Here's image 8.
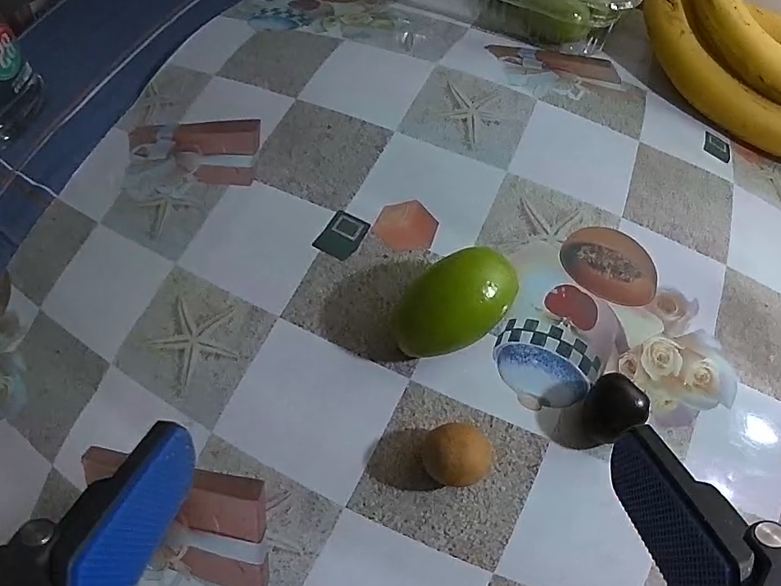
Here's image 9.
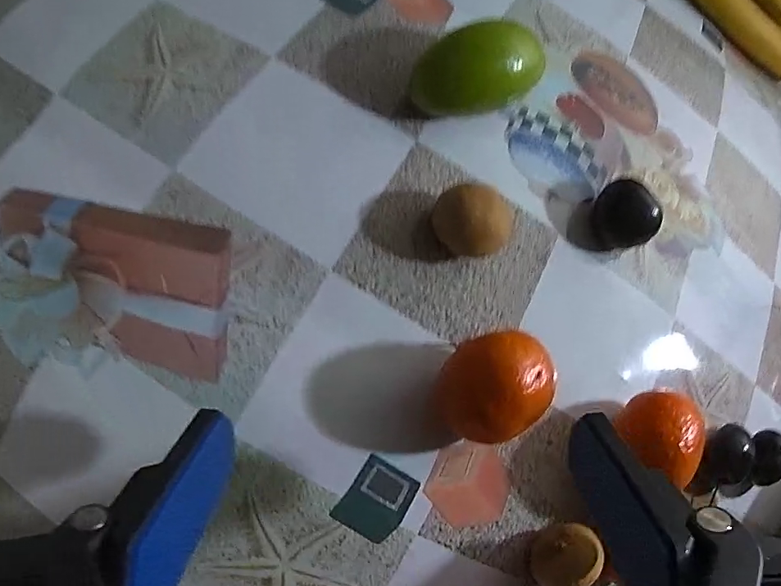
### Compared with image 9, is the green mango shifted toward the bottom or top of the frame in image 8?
Bottom.

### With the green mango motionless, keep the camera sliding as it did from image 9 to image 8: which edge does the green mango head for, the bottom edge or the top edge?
The bottom edge.

